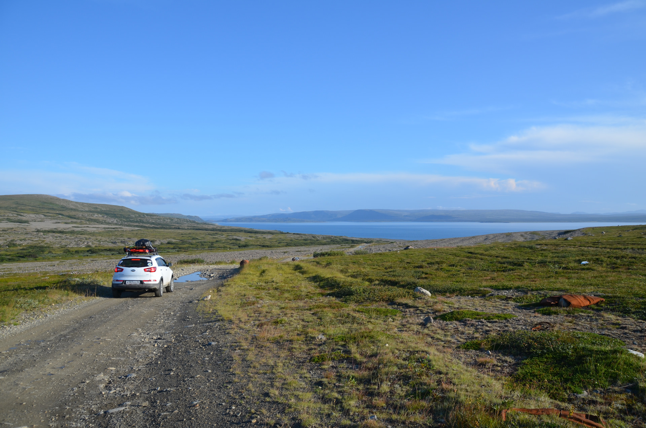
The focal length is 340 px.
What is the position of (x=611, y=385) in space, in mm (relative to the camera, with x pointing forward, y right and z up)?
(6766, 5715, -3402)

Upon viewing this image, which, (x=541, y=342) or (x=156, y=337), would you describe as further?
(x=156, y=337)

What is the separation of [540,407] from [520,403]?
307 millimetres

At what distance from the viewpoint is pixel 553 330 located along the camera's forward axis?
1066 centimetres

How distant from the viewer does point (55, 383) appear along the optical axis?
7.77m

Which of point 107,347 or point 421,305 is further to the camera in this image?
point 421,305

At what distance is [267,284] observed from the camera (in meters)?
28.4

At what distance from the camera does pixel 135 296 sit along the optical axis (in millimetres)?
22141

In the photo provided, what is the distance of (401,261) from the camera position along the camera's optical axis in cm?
4397

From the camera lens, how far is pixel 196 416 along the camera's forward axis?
629 centimetres

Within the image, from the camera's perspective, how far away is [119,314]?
1622cm

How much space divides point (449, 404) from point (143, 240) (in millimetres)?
25181

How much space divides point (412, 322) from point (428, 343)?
116 inches

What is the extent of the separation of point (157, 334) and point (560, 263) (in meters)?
35.5

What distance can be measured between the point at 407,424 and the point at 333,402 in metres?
1.51

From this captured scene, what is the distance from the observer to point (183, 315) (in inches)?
645

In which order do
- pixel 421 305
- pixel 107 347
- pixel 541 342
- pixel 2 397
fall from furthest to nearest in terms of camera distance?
pixel 421 305 > pixel 107 347 > pixel 541 342 > pixel 2 397

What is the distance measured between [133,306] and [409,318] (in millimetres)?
14667

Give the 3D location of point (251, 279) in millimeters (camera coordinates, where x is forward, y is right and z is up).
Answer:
(31391, -6571, -6045)

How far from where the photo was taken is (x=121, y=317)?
608 inches

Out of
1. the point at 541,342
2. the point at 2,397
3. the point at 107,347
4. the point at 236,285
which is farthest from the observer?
the point at 236,285

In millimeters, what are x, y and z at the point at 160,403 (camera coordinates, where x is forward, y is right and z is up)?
(6855, -3265, -3806)
